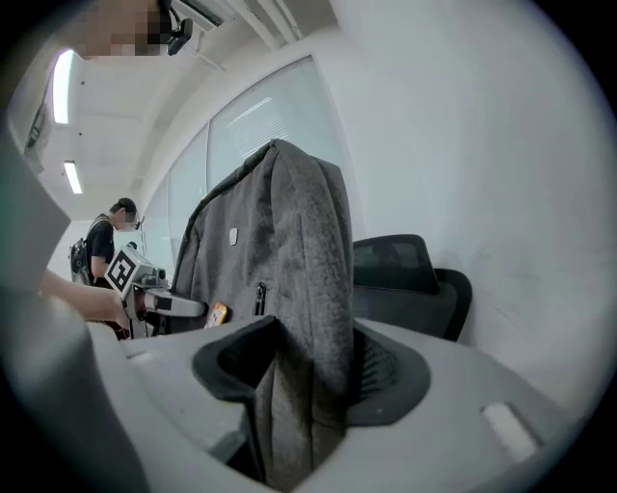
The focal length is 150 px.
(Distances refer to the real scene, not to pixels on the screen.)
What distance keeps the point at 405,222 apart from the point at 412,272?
24.4 cm

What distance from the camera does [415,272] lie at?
1.215ft

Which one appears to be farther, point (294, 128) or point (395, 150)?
point (294, 128)

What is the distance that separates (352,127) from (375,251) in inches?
23.33

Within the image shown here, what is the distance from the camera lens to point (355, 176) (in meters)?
0.612

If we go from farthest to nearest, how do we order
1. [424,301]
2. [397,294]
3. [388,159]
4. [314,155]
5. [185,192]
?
[185,192] > [314,155] > [388,159] > [397,294] > [424,301]

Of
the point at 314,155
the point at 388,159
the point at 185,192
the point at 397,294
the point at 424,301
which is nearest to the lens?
the point at 424,301

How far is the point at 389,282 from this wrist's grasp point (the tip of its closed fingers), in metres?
0.451

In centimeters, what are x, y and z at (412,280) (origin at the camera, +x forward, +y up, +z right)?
(38.4, -10.2, 31.1)

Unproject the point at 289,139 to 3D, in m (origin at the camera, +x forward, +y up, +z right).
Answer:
(0.727, 0.626, -0.115)

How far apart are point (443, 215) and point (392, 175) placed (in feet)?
0.856

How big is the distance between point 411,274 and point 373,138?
59.1 centimetres

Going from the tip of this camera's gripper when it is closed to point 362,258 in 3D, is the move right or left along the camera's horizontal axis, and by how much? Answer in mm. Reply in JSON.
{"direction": "right", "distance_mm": 207}

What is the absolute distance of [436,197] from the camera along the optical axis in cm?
45.2

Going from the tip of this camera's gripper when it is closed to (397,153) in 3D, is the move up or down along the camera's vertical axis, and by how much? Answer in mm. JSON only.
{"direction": "up", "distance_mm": 448}

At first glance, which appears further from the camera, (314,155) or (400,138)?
(314,155)

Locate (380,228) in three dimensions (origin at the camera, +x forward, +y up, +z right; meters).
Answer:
(0.577, 0.078, 0.298)

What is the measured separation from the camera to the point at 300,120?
690mm

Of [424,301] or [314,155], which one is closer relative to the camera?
[424,301]

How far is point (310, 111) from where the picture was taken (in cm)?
66.0

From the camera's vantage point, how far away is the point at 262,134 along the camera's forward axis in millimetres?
794

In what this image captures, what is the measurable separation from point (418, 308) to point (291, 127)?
41.54 inches

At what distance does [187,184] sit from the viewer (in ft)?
3.984

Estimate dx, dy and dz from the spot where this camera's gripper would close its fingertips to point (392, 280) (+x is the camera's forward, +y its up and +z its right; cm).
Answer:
(33.6, -6.0, 28.5)

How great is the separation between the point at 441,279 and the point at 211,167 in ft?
5.320

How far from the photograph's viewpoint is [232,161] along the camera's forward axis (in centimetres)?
91.3

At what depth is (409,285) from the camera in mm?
398
